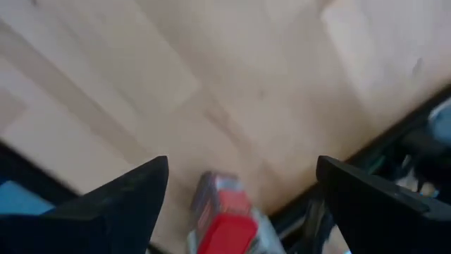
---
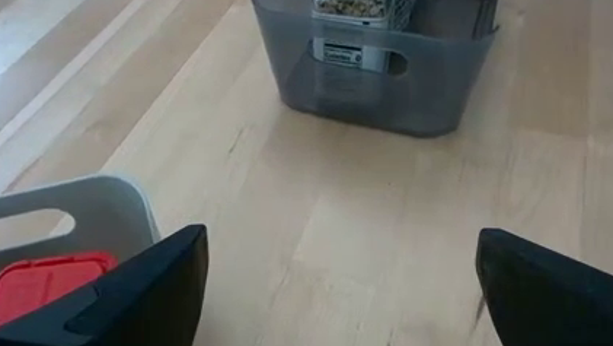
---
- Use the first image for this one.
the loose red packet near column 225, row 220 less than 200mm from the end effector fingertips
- Yes
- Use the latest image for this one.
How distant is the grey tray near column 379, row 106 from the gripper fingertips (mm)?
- 191mm from the fingertips.
